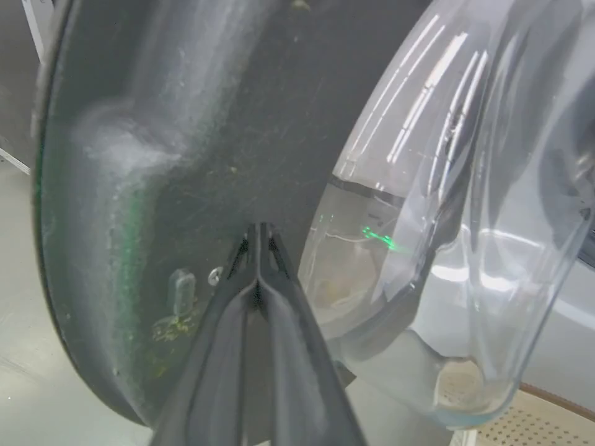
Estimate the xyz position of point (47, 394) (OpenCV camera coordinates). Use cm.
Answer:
(-48.6, 33.8, 53.0)

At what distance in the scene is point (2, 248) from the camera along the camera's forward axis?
807mm

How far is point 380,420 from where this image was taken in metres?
0.552

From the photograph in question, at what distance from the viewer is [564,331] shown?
48.4cm

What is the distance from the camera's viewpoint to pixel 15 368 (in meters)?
0.554

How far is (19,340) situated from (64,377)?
0.166 metres

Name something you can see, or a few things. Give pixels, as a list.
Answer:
- glass bowl [460,217]

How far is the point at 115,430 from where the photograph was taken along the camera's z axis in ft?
1.642

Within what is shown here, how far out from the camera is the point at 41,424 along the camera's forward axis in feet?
1.607

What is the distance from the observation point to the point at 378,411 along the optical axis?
56.5cm

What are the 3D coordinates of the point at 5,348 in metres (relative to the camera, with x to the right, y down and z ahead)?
(-0.641, 0.279, 0.583)

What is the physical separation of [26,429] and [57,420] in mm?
55

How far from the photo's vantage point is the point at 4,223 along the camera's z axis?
34.77 inches
